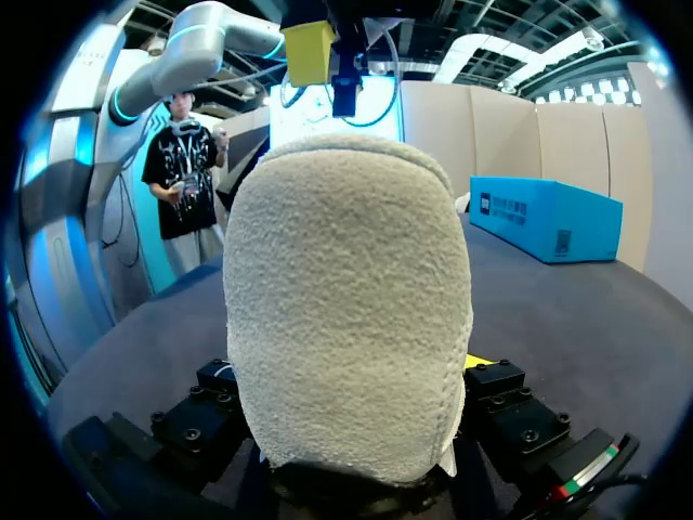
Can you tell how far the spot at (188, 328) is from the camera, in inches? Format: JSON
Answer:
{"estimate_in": 7.1}
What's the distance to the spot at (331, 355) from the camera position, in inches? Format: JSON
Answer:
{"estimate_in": 1.8}
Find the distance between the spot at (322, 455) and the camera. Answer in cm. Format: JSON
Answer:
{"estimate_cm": 4.0}
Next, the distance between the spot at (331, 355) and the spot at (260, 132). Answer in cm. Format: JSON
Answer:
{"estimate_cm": 254.1}
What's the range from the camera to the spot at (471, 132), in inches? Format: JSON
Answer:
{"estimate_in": 62.9}
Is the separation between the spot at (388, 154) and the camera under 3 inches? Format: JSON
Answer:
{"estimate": true}
